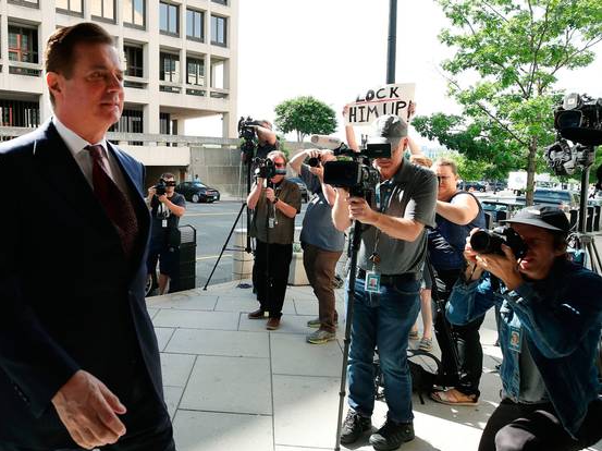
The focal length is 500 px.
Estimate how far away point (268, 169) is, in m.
5.70
